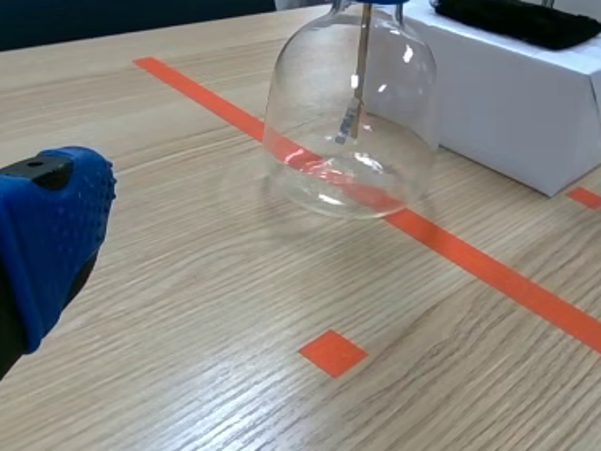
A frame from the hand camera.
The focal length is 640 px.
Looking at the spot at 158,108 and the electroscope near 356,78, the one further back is the spot at 158,108.
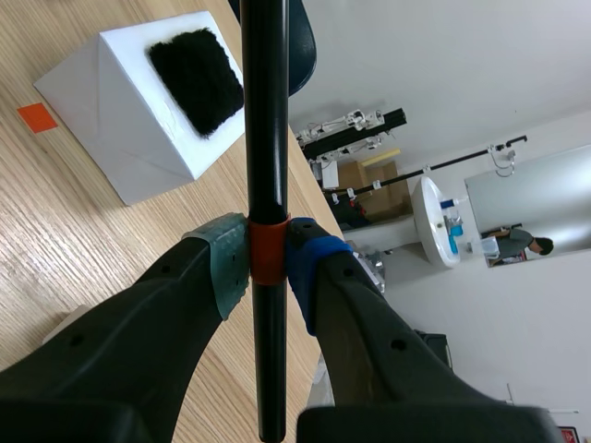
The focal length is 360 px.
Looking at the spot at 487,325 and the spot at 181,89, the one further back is the spot at 487,325.
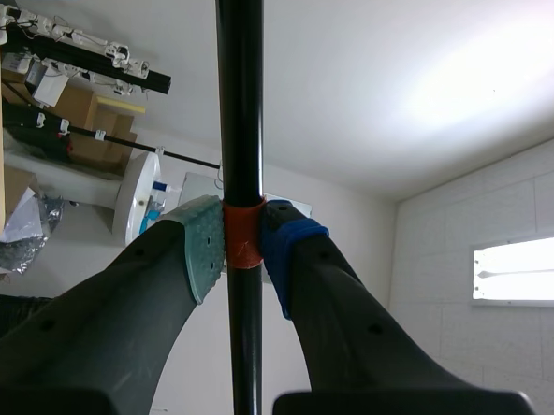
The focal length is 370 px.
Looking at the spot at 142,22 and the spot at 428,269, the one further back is the spot at 428,269.
